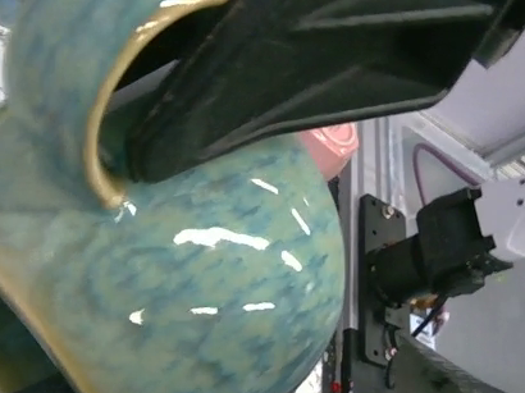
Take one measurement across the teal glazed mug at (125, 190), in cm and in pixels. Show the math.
Actual size ≈ 7.9 cm
Edges: (5, 103), (329, 337)
Size in pixels = √((329 − 5)² + (337 − 103)²) = 400 px
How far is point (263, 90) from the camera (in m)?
0.097
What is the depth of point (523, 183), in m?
0.452
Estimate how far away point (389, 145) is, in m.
0.709
